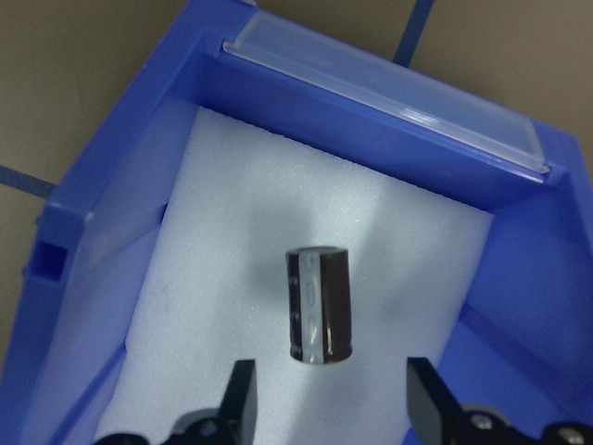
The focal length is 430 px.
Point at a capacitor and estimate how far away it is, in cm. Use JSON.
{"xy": [318, 269], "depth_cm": 19.8}
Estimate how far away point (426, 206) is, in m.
0.237
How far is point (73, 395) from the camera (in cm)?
18.4
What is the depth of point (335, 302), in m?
0.202
